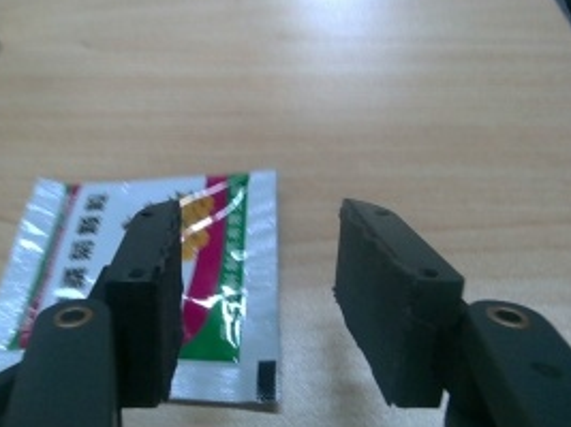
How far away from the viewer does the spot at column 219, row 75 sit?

19.1cm.

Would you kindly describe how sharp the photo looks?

The photo looks rather soft and slightly blurry.

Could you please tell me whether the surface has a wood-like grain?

Yes, the surface has a wood-like grain.

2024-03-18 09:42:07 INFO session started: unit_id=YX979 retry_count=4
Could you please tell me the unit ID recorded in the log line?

It's YX979.

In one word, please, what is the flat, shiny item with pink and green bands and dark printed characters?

Sachet

